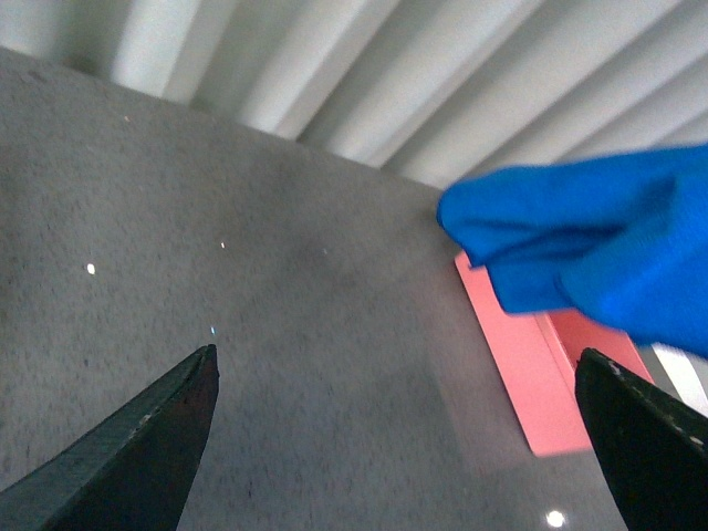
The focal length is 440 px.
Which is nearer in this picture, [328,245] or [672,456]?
[672,456]

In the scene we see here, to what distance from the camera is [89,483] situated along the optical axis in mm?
61

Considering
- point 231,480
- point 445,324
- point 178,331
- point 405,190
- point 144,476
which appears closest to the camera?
point 144,476

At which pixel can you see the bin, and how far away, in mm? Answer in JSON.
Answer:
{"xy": [541, 364], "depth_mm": 560}

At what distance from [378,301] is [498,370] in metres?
0.208

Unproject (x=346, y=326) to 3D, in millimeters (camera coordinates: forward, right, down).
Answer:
(491, -7, 61)

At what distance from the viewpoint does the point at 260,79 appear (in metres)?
0.535

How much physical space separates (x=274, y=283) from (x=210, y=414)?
14.47 inches

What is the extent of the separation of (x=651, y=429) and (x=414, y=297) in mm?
517

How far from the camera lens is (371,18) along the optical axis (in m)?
0.472

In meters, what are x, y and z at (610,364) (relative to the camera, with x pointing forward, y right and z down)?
(0.089, 0.052, 0.019)

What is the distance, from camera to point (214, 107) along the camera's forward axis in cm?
55.5

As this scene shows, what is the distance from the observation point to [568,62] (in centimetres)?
55.8

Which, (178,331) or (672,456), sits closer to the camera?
(672,456)

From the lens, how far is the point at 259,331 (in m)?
0.418

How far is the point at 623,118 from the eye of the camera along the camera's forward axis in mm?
705

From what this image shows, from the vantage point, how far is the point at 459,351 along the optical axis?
586 millimetres

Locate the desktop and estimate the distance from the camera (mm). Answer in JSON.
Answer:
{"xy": [276, 332], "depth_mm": 429}

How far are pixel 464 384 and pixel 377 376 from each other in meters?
0.139

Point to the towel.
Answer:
(585, 250)
